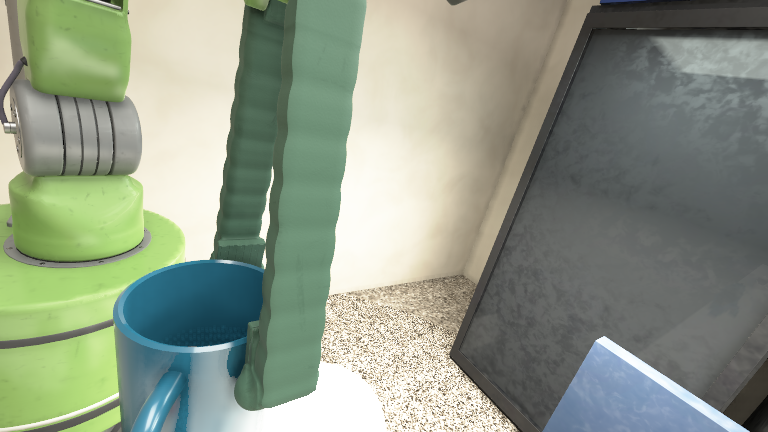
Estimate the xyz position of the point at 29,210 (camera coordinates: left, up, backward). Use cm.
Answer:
(47.1, 0.7, -43.8)

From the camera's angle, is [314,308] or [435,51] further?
[435,51]

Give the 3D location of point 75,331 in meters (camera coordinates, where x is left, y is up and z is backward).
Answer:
(0.403, -0.151, -0.431)

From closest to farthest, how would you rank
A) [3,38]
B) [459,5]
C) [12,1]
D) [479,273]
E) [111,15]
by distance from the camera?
1. [111,15]
2. [12,1]
3. [3,38]
4. [459,5]
5. [479,273]

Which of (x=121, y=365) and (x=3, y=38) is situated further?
(x=3, y=38)

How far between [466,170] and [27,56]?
2.581m

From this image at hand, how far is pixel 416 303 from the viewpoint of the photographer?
8.677 feet

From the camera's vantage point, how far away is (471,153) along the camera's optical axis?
2664 millimetres

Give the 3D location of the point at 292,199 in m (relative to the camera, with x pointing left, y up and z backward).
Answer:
(0.038, 0.007, -0.138)

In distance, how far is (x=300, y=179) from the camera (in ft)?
0.453

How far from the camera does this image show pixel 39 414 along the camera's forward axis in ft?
1.470

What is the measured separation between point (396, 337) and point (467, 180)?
1.394 metres

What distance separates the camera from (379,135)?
2.111m

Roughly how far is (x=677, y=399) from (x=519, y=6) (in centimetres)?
244.0

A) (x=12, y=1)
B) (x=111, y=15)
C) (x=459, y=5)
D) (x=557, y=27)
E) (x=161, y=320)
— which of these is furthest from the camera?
(x=557, y=27)

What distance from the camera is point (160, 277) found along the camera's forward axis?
0.680ft

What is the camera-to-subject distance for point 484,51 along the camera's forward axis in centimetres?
229.7

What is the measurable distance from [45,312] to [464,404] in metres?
1.909

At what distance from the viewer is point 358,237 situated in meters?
2.374

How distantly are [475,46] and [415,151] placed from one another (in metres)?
0.804

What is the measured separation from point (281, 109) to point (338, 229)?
2132mm

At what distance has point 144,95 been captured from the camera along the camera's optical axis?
1.387 metres
